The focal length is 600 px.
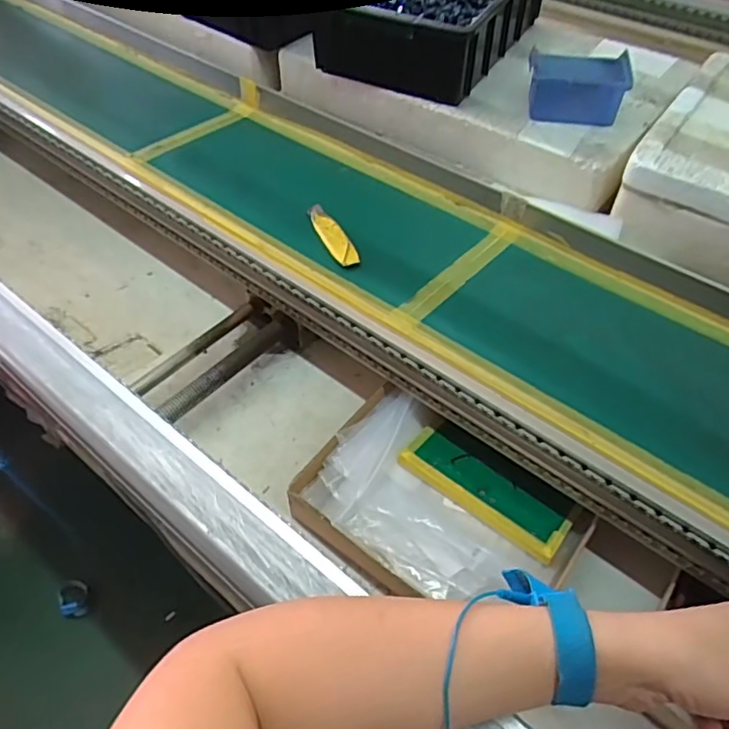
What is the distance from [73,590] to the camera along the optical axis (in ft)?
3.479

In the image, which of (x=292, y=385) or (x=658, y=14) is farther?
(x=658, y=14)

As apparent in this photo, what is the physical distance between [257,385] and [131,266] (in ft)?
0.795

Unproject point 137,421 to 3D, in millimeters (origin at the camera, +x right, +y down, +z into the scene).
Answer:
(-169, 42, 448)

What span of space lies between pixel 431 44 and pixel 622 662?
1.869 ft

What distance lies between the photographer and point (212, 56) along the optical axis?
79.8 cm

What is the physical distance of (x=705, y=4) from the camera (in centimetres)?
100.6

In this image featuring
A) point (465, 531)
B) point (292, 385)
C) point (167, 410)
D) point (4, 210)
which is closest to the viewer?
point (465, 531)

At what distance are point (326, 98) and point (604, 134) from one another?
331mm

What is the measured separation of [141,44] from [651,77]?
2.166 feet

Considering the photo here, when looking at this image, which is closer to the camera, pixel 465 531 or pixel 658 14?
pixel 465 531

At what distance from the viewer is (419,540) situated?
485 millimetres

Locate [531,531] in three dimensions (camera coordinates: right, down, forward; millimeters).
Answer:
(135, 135, 487)

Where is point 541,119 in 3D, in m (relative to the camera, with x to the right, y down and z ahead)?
(0.186, -0.258, 0.636)

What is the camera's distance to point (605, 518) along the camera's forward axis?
1.498 ft

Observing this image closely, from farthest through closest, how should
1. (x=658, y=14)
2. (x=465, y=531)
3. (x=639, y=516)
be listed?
(x=658, y=14) → (x=465, y=531) → (x=639, y=516)

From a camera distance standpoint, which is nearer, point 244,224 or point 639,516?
point 639,516

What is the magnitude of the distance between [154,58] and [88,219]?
9.52 inches

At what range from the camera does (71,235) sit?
0.754m

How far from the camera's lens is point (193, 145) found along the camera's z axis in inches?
27.25

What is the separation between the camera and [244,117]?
0.739 metres

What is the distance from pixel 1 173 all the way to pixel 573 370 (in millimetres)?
789

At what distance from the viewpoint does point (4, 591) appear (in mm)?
1047
